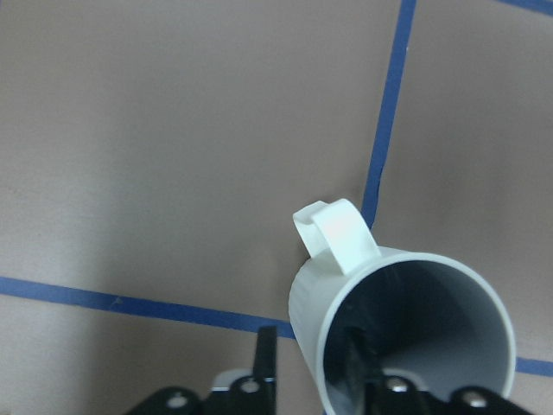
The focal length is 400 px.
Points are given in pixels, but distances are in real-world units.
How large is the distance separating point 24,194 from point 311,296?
0.174 meters

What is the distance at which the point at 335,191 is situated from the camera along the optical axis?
25.2 cm

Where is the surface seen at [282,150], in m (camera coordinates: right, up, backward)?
(0.003, 0.037, -0.248)

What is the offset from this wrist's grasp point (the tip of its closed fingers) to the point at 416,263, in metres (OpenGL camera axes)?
(0.057, 0.030, -0.041)

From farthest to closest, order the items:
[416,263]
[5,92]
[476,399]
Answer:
[5,92] > [416,263] > [476,399]

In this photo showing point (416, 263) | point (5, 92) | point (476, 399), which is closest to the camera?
point (476, 399)

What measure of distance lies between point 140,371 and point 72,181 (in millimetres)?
119

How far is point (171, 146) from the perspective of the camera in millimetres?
240

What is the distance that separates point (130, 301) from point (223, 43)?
0.164 metres

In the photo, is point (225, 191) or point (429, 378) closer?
point (429, 378)

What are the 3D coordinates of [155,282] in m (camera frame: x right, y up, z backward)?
(-0.073, -0.044, -0.239)

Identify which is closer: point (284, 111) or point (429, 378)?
point (429, 378)

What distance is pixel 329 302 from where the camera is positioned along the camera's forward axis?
0.516ft

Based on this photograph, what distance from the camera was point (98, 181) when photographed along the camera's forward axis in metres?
0.235

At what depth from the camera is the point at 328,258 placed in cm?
20.1

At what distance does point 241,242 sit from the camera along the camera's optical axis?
0.803 feet

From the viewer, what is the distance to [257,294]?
24.6 cm

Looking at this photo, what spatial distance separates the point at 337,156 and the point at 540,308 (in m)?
0.172

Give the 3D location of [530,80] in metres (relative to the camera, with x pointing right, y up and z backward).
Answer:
(0.168, 0.086, -0.267)

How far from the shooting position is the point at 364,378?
122 millimetres

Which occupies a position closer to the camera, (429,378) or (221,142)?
(429,378)

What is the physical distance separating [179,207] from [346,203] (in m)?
0.112

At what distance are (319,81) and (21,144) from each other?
18.0cm

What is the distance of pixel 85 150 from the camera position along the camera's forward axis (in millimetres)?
234

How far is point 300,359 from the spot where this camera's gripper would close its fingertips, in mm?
96

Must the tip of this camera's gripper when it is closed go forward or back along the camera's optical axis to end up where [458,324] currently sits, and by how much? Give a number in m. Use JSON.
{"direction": "forward", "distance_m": 0.033}

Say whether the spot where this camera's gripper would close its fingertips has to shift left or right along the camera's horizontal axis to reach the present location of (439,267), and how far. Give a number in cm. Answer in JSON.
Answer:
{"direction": "right", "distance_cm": 5.6}
